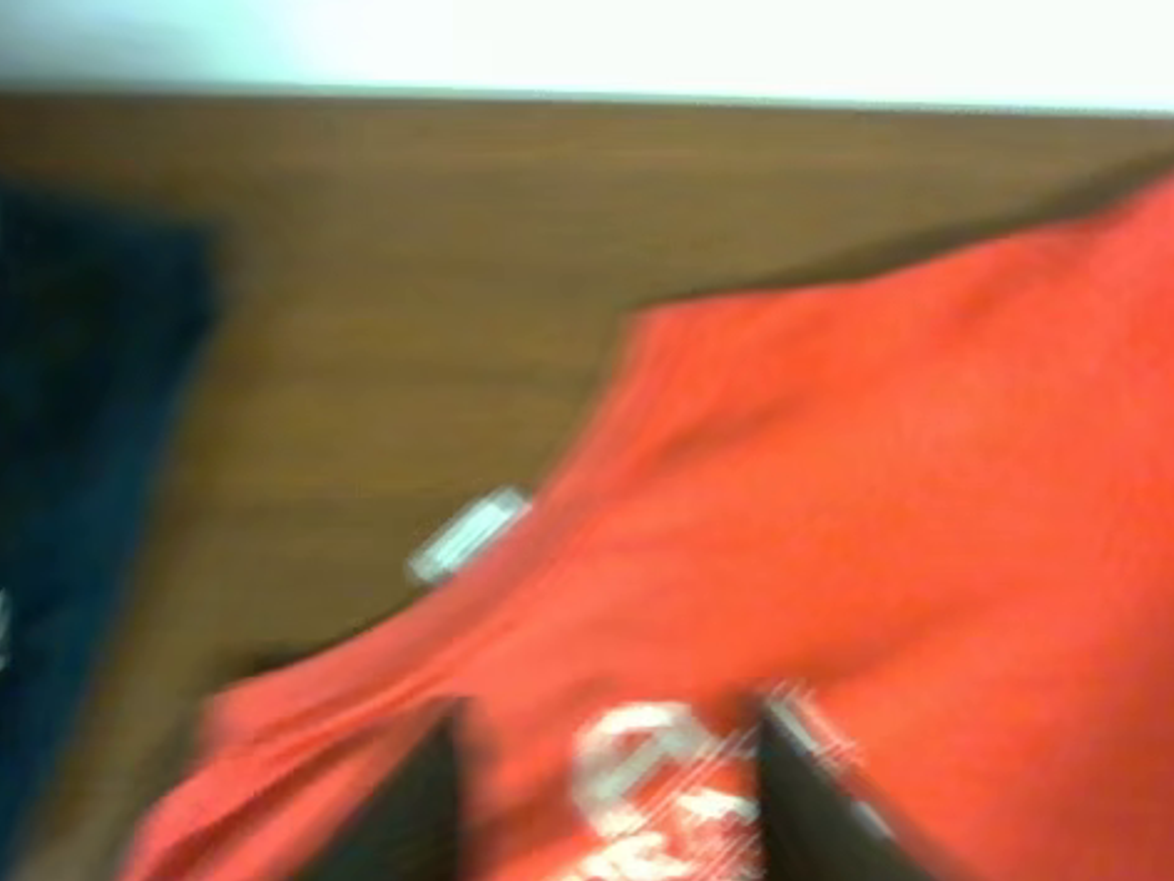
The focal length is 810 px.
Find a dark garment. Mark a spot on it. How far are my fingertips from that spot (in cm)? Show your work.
Where the fingertips would meet: pixel (604, 735), depth ≈ 9.5 cm
Dark garment: pixel (18, 476), depth ≈ 22.0 cm
Ahead = object depth - fingertip depth = 22.0 - 9.5 = 12.5 cm
Right of the fingertips ≈ -16.2 cm
Down from the fingertips ≈ -2.6 cm
Distance = √(ahead² + right² + down²) = √(12.5² + (-16.2)² + (-2.6)²) = 20.6 cm
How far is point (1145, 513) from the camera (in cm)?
27.5
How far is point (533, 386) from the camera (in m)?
0.276
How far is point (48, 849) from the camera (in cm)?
24.0
